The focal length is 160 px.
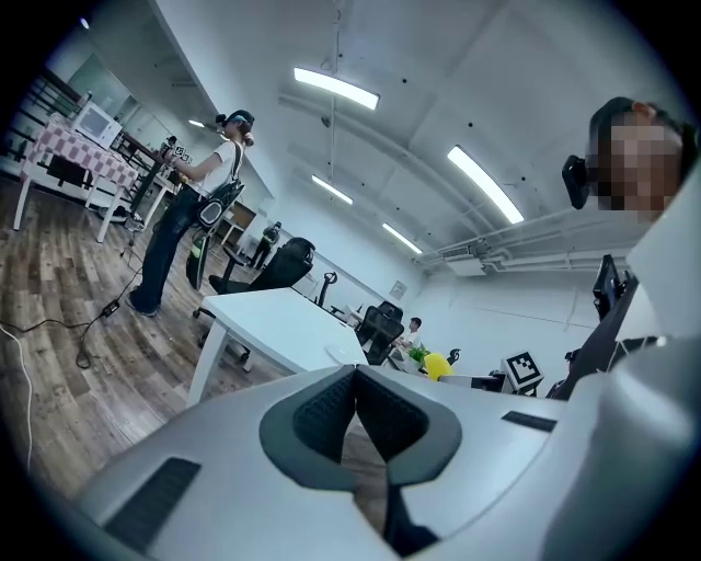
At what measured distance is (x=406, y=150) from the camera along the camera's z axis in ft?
7.427

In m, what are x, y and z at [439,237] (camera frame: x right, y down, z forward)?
(2.241, -1.164, 3.905)

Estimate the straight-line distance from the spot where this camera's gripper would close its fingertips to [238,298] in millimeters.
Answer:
560

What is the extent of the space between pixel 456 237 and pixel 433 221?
2.164 ft

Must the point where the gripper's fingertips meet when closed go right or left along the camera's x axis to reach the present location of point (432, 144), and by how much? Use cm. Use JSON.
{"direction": "right", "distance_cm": 125.4}

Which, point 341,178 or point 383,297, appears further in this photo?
point 383,297

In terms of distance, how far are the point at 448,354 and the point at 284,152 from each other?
6334 millimetres

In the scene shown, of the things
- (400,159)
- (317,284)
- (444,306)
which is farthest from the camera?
(317,284)

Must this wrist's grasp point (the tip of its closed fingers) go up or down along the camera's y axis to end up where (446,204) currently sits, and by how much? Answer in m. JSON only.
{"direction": "up", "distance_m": 1.481}

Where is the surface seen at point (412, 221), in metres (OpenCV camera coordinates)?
(1.581, -1.603, 4.104)

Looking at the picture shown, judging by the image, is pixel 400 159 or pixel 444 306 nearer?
pixel 400 159

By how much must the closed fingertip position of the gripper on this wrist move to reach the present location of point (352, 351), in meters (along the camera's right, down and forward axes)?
(-0.010, 0.280, 0.657)

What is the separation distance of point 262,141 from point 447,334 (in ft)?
19.747

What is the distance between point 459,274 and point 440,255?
2.118 feet

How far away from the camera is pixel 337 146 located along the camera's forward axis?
3087mm

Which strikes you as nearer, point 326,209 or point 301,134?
point 301,134

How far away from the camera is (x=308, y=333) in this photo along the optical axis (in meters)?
0.644

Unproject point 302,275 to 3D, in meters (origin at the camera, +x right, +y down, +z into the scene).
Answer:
(-0.455, -0.062, 1.482)

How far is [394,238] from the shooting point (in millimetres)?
4917

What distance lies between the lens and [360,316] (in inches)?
102.12

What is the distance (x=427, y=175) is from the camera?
8.294ft

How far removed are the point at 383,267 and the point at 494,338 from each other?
353.6 cm

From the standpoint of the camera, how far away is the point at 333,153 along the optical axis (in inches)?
122.81

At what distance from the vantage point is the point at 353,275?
5.011 m

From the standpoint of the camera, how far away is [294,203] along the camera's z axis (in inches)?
193.21

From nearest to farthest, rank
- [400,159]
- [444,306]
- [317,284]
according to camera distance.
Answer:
[400,159] → [444,306] → [317,284]

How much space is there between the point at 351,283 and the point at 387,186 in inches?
112.00
